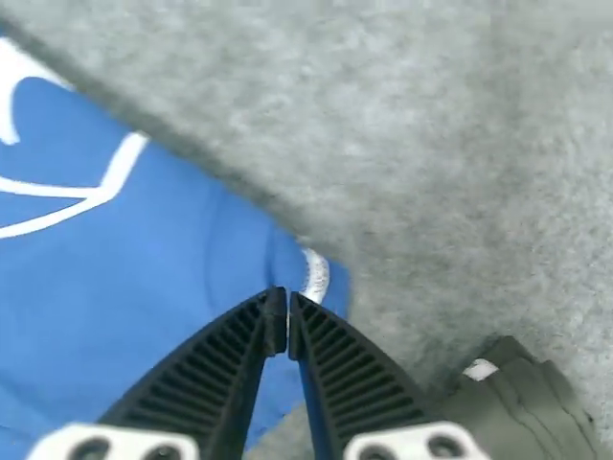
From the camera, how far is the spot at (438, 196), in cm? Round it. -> 18 cm.
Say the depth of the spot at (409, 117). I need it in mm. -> 176 mm.
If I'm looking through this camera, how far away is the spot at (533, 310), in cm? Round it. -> 21 cm.
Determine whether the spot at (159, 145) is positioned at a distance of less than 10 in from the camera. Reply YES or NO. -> YES.
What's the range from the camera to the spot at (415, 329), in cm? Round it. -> 20 cm.
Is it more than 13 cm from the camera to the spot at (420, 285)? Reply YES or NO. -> YES.
